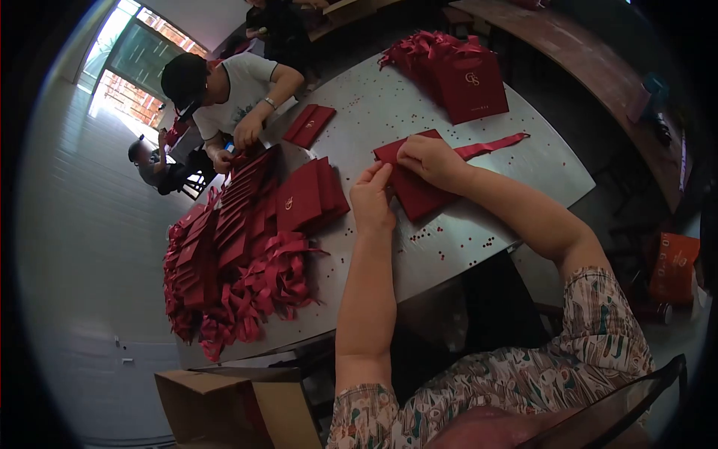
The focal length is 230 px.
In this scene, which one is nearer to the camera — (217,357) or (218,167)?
(217,357)

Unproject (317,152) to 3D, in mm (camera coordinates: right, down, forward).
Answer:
(-129, -219, 554)

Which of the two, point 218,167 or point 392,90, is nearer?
point 392,90

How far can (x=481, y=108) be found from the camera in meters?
0.382

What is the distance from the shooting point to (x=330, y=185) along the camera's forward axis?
0.471 metres

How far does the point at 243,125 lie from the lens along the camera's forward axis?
1.824ft

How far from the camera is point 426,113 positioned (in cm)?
45.1

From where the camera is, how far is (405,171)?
36.5 centimetres

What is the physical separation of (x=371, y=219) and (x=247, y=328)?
1.389ft

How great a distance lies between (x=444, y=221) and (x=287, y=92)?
24.55 inches

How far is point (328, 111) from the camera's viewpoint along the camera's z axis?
56.2 cm

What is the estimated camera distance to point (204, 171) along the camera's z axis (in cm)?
180.8

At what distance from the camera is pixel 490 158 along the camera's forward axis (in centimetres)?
37.1

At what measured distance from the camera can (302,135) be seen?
58.8 cm

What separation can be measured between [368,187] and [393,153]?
8.0cm

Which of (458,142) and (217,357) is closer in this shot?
(458,142)

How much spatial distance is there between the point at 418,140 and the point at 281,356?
1.480 meters

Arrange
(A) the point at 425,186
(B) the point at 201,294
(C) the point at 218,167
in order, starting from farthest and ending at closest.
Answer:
(C) the point at 218,167
(B) the point at 201,294
(A) the point at 425,186

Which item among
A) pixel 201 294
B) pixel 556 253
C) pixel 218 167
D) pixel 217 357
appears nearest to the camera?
pixel 556 253

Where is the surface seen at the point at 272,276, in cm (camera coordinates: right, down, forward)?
(-19.6, 7.8, 43.7)

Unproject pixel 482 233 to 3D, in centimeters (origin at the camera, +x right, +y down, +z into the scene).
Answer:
(19.4, -0.8, 35.5)

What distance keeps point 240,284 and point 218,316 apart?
0.496 ft

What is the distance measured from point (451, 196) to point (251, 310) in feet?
1.663
